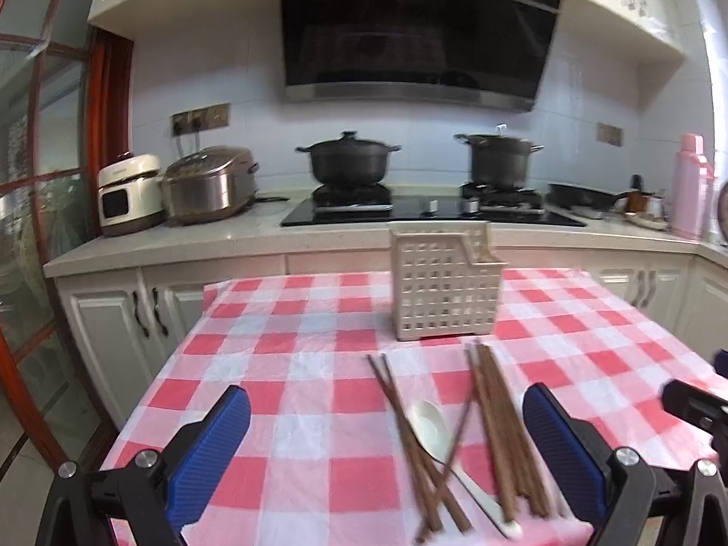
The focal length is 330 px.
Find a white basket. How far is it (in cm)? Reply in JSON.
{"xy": [446, 275], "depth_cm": 41.6}
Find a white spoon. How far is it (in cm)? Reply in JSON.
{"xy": [428, 423], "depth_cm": 28.7}
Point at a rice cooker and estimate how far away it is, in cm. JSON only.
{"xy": [129, 190], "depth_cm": 73.6}
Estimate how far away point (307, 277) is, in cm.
68.4
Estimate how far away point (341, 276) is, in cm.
68.3
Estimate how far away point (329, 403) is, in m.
0.33
